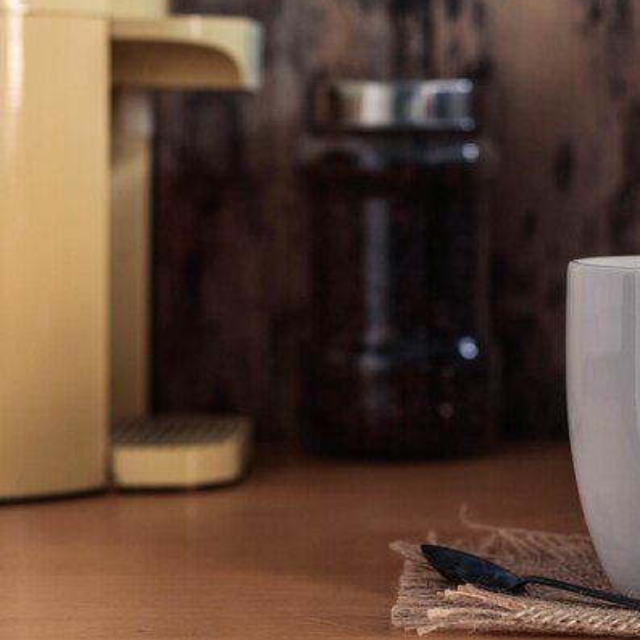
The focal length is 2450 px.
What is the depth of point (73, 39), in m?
0.950
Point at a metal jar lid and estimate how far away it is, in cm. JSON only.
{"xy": [392, 105], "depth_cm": 102.9}
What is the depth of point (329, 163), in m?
1.068
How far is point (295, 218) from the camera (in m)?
1.129
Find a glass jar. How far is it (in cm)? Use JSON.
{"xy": [397, 271], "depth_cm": 106.5}
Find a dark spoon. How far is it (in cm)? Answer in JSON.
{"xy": [515, 584], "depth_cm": 78.4}
